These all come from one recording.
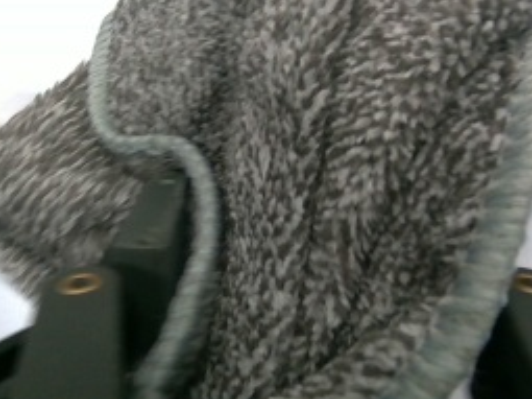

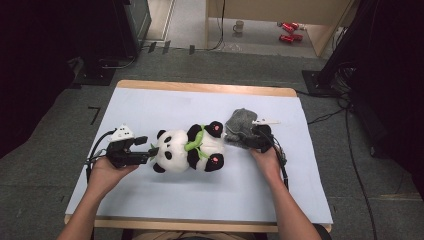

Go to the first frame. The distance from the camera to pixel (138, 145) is 9.5 cm.
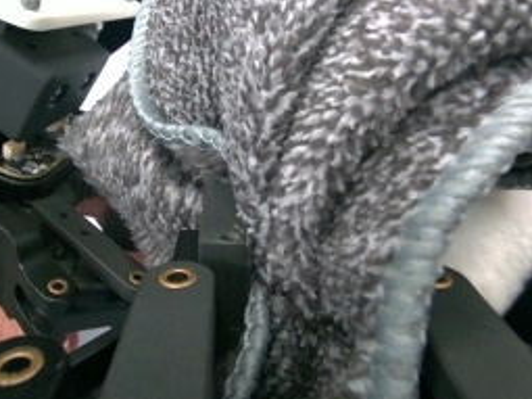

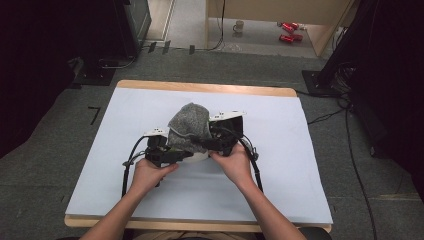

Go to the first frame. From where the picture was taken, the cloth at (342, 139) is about 6.9 cm away.
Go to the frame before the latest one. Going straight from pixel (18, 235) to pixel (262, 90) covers 9.3 cm.
